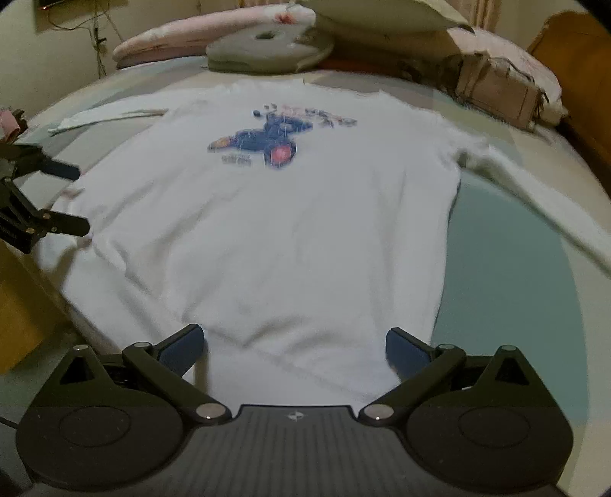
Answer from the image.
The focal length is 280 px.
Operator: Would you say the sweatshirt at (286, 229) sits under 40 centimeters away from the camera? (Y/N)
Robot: Y.
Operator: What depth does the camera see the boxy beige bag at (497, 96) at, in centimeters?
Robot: 44.7
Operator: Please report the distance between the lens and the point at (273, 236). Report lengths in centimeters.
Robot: 20.4
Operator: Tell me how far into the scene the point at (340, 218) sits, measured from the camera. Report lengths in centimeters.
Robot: 21.6
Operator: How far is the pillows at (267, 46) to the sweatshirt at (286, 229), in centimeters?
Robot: 59.4
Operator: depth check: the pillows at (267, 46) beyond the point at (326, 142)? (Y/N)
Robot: Y.
